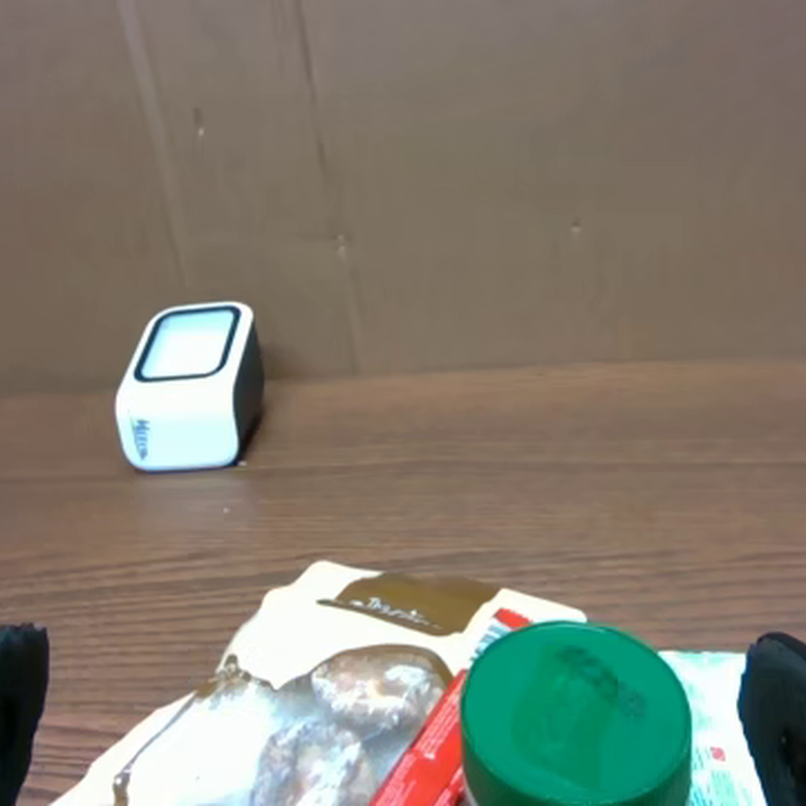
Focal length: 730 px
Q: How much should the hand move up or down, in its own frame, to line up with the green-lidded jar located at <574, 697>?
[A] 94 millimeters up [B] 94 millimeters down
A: B
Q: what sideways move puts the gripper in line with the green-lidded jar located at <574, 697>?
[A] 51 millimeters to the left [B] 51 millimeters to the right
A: B
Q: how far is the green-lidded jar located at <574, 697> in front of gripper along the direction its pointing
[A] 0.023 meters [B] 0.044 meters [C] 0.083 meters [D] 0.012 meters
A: C
